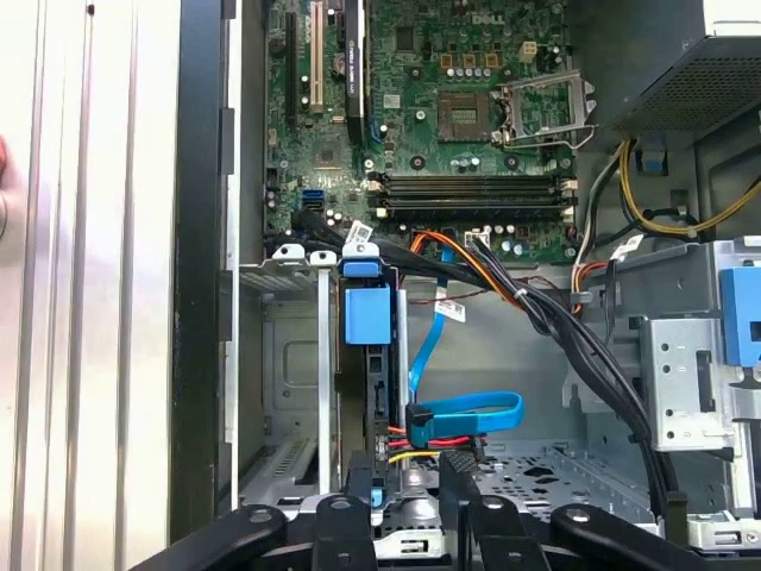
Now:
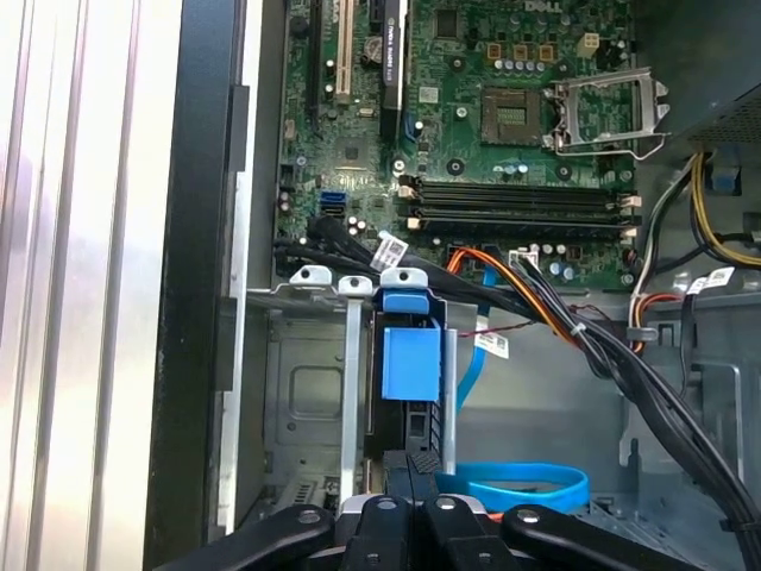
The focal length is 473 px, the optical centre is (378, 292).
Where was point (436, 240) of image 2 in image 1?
[403, 227]
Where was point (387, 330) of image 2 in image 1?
[347, 291]
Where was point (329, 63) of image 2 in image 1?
[304, 78]
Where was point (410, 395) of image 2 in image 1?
[368, 340]
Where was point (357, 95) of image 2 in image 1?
[329, 105]
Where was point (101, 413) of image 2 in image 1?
[121, 390]
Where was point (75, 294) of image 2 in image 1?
[93, 289]
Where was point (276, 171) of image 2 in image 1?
[262, 174]
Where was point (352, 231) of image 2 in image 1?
[330, 222]
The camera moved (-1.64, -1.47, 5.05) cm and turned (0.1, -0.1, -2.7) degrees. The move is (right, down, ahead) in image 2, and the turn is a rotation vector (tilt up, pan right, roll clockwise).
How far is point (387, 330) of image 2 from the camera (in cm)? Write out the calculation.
Match in image 1: (347, 291)
Lens distortion: small
With the camera's turn undone = (347, 291) rotated by (-0.1, 0.1, 2.7) degrees = (348, 290)
Shift in y = 290 - 330 = -40 px
Pixels from centre = 290 - 292 = -2 px
Depth = (focal length * move down - pixels from centre * move ahead) / shift = (473 * (-1.47) - (-2) * 5.05) / (-40) = (-695.31 - (-10.1)) / (-40) = -685.21 / (-40) = 17.1 cm
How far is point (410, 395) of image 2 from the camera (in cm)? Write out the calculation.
Match in image 1: (368, 340)
Lens distortion: small
With the camera's turn undone = (368, 340) rotated by (-0.1, 0.1, 2.7) degrees = (367, 340)
Shift in y = 340 - 395 = -55 px
Pixels from centre = 340 - 292 = 48 px
Depth = (focal length * move down - pixels from centre * move ahead) / shift = (473 * (-1.47) - 48 * 5.05) / (-55) = (-695.31 - 242.4) / (-55) = -937.71 / (-55) = 17.0 cm
